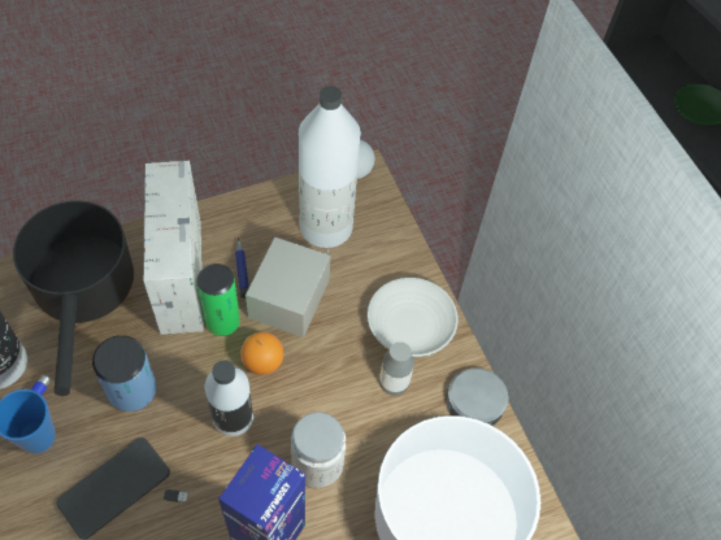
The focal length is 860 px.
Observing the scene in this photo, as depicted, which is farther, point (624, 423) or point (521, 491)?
point (624, 423)

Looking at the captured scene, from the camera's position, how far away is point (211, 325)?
1283 mm

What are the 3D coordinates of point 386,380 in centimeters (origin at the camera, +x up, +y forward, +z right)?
(-16.0, 124.3, 3.7)

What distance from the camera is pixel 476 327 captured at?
2.134 metres

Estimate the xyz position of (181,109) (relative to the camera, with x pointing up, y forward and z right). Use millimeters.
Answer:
(475, 2517, -530)

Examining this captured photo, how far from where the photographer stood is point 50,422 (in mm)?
1159

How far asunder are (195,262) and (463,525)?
0.529 m

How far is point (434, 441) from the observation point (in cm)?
120.3

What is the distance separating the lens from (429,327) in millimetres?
1333

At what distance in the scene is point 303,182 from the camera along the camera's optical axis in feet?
4.224

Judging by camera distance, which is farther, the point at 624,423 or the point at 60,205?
the point at 624,423

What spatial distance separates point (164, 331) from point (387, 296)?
1.145 ft

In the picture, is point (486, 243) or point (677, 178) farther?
point (486, 243)

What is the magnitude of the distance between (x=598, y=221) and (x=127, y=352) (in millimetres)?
786

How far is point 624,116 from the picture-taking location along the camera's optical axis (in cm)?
129.5

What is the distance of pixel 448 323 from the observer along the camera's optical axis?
1.322 metres

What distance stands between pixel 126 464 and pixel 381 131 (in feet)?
5.029

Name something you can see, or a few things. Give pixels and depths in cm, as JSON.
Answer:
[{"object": "cup", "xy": [25, 419], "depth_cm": 120.2}, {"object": "bowl", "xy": [413, 316], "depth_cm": 134.2}, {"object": "box", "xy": [173, 247], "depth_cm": 119.7}]
